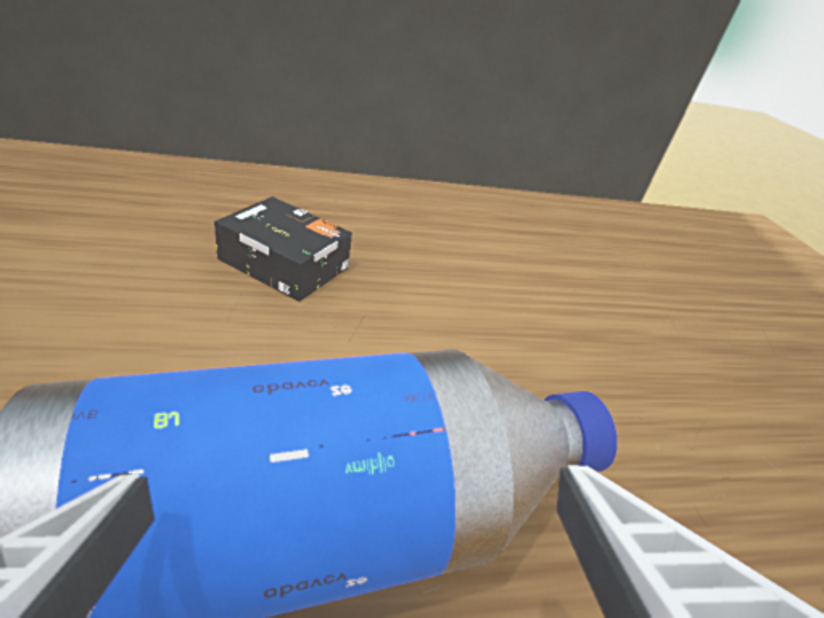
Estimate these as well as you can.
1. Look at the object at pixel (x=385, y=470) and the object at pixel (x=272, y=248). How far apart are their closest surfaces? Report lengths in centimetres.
9.5
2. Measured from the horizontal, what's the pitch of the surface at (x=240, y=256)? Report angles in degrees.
90
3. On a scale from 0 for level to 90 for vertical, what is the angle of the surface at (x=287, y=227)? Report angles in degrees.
0
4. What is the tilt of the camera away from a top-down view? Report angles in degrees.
53
